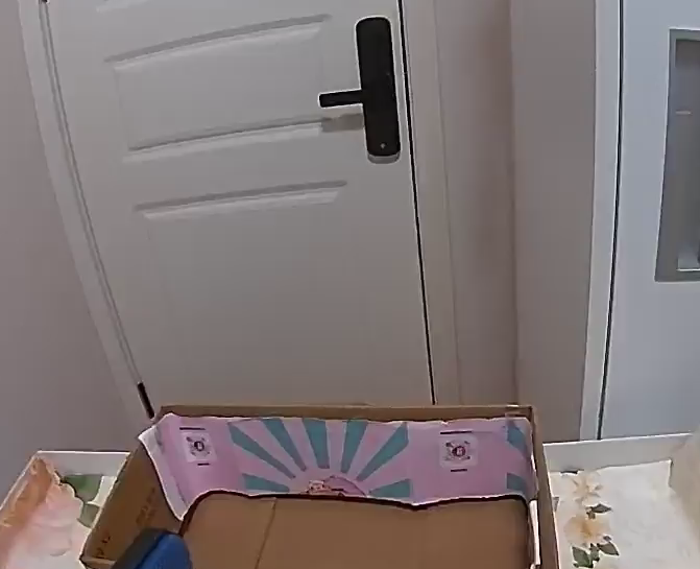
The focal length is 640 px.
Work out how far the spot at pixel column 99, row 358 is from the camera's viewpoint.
151.1 cm

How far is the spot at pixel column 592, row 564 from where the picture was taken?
42.9 cm

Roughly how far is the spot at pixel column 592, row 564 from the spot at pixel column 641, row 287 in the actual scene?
22.1 cm

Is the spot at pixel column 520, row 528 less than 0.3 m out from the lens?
no

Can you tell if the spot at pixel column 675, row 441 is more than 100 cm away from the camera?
no

